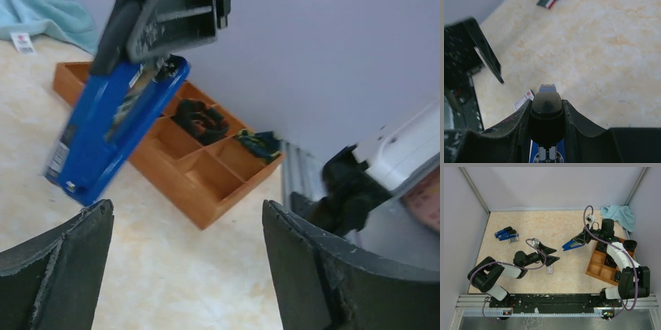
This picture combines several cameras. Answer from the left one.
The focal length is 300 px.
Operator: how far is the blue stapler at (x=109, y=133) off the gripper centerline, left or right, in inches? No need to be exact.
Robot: left 2 in
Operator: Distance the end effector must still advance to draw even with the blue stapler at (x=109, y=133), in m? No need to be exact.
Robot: around 0.08 m
